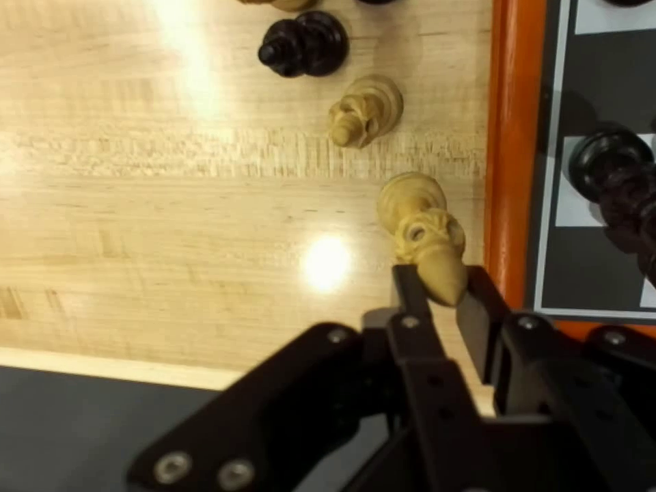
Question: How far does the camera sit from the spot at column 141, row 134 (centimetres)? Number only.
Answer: 28.0

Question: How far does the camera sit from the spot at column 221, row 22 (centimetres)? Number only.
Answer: 24.3

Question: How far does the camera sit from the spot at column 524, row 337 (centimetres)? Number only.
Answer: 11.9

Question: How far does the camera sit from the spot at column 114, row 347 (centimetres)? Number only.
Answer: 35.5

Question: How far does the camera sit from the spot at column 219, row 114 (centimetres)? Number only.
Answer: 26.3

